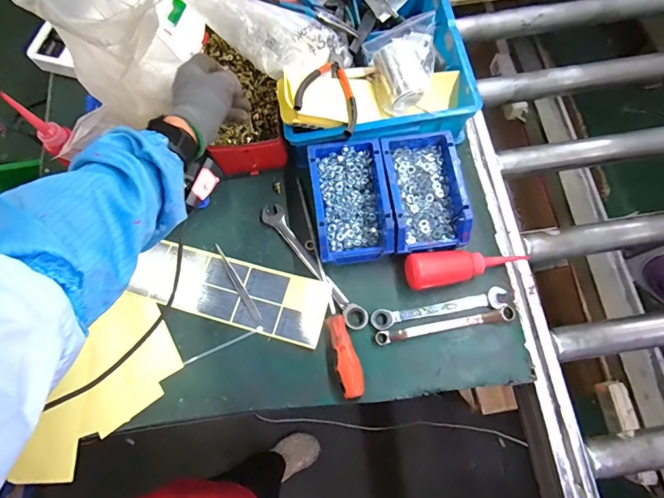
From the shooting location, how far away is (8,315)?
207mm

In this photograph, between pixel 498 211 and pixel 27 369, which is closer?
pixel 27 369

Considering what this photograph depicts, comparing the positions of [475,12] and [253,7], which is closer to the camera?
[253,7]

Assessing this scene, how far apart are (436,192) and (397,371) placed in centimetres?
25.2

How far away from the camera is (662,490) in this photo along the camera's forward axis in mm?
713

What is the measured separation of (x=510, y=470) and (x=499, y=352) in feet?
2.611

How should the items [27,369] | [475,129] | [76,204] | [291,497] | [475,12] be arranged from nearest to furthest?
[27,369]
[76,204]
[475,129]
[475,12]
[291,497]

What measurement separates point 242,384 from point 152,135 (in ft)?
1.051

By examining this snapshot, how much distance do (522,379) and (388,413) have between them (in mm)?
687

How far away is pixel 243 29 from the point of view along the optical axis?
1.770 ft

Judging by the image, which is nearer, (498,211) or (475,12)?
(498,211)

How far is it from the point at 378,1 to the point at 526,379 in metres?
0.616

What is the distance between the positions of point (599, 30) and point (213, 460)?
140.0cm

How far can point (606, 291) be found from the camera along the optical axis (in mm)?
824

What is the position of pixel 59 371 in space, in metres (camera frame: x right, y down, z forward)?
(-0.175, 0.079, 0.245)

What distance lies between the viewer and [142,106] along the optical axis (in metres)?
0.475

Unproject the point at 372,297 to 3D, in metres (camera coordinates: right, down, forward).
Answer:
(0.058, 0.069, 0.550)

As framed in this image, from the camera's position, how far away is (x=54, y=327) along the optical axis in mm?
231

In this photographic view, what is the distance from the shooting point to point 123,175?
0.328 meters

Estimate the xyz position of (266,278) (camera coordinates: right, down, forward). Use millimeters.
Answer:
(-94, 43, 549)

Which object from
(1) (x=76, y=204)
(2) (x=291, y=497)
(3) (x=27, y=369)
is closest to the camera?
(3) (x=27, y=369)

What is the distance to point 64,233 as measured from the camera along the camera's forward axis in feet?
0.896

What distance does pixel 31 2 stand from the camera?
0.371 meters
